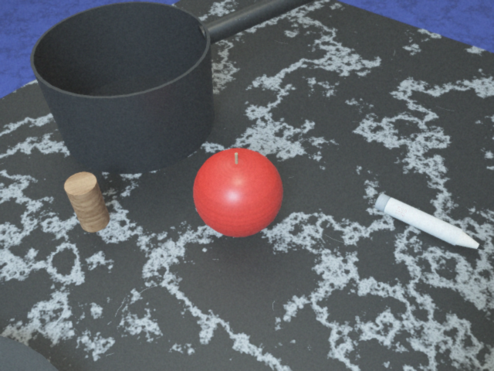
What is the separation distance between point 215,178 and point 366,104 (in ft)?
0.799

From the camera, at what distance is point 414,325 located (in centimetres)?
36.5

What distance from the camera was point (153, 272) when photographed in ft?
1.317

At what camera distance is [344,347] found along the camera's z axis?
1.164ft

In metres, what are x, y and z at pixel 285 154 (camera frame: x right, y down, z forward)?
(0.039, -0.031, 0.493)

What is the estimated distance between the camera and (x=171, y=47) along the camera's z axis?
0.550 metres

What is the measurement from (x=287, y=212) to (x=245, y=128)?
12.4 centimetres

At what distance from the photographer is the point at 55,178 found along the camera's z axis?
0.477 metres

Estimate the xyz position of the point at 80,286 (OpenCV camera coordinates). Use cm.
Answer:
(-13.6, 8.2, 39.4)

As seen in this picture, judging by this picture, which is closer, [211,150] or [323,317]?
[323,317]

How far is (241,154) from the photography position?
1.294 ft

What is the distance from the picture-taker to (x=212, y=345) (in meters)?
0.358

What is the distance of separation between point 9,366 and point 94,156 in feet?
0.670

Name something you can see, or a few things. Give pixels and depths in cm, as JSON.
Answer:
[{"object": "marker", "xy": [425, 222], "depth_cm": 41.4}, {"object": "pot", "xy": [132, 65], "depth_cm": 57.3}]

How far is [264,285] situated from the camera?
39.1 centimetres

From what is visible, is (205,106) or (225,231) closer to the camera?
(225,231)

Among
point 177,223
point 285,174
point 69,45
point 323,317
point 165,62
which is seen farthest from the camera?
point 165,62

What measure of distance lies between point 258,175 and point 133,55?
0.889 feet
